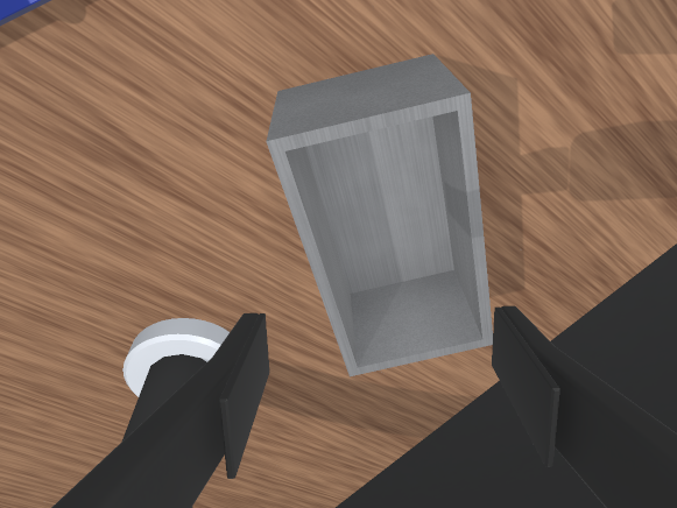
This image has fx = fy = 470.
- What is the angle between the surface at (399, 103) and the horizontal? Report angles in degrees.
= 90
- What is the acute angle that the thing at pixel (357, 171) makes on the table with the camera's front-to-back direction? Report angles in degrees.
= 11
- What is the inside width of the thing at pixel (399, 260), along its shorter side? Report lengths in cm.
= 8
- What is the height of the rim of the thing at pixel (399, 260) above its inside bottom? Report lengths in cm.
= 7
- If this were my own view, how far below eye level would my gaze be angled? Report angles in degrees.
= 55
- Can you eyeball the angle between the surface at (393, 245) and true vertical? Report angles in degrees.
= 90
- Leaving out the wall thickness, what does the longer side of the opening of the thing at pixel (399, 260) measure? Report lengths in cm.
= 15
